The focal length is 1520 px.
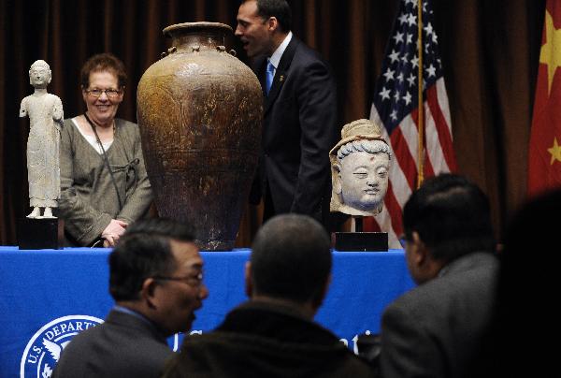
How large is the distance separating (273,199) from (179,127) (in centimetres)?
91

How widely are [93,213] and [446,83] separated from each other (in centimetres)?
398

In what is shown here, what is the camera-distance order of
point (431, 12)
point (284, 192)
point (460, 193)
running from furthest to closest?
1. point (431, 12)
2. point (284, 192)
3. point (460, 193)

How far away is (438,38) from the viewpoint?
10013 mm

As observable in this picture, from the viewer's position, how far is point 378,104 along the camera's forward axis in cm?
926

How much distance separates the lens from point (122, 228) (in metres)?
6.64

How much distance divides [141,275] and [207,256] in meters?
2.08

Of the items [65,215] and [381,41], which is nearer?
[65,215]

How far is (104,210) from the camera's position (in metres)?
6.81

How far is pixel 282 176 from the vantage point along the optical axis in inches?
266

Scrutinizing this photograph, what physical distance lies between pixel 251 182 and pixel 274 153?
37 cm

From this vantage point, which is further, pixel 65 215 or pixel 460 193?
pixel 65 215

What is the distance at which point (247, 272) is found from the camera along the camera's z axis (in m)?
3.13

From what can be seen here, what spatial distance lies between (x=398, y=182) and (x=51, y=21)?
2524mm

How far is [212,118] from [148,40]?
13.1 feet

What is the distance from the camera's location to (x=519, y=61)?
10.0 meters

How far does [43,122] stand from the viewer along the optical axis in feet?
20.1

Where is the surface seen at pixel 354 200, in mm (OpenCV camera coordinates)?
(309, 49, 6317)

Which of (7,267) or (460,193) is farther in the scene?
(7,267)

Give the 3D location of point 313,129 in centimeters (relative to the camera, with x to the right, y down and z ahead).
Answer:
(14, -26, 658)

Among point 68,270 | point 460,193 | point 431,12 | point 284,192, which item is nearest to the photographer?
point 460,193

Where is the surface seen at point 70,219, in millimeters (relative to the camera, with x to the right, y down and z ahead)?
(-908, 131, 6570)

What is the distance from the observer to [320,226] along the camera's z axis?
10.2 feet
